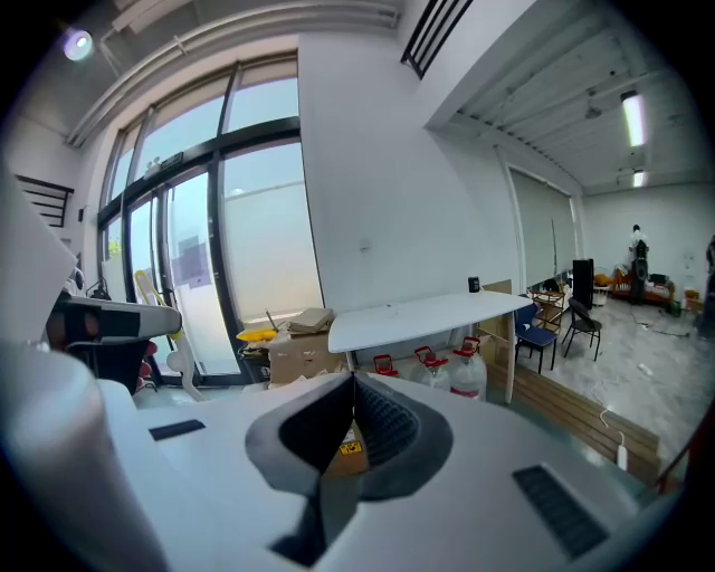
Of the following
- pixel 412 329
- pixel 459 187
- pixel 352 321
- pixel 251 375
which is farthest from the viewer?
pixel 459 187

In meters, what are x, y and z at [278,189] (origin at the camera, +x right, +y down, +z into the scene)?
(-0.714, -0.922, 1.341)

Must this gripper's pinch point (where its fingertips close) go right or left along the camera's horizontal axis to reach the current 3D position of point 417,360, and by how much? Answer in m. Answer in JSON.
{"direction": "right", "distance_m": 0.362}

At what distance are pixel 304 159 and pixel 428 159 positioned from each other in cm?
105.5

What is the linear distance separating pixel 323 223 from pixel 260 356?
1.06 metres

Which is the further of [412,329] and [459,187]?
[459,187]

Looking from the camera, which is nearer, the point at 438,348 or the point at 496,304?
the point at 496,304

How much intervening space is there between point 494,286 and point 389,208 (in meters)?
1.33

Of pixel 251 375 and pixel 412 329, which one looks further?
pixel 251 375

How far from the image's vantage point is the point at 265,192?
1.33 m

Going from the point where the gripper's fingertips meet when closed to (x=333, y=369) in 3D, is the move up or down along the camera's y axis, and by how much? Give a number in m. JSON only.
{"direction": "down", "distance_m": 0.409}

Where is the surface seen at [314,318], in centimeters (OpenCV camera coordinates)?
(-25.6, 18.3, 100.8)

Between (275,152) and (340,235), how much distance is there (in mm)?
1179

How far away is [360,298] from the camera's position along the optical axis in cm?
124.5

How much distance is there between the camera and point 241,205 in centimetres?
131.0

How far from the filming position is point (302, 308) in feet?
4.85

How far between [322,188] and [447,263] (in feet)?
3.85

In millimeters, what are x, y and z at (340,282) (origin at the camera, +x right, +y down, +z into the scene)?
(-116, -51, 1209)

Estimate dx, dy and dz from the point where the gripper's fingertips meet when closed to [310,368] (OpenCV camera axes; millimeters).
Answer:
(-257, 399, 789)

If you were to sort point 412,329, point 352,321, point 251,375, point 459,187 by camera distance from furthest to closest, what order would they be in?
point 459,187
point 251,375
point 352,321
point 412,329

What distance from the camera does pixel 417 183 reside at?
3.999 feet

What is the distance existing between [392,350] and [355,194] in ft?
3.67

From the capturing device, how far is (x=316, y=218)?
3.710 feet

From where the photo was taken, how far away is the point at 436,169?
4.033ft

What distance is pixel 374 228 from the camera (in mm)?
1209

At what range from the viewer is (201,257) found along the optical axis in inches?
49.11

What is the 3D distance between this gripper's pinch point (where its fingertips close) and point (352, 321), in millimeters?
888
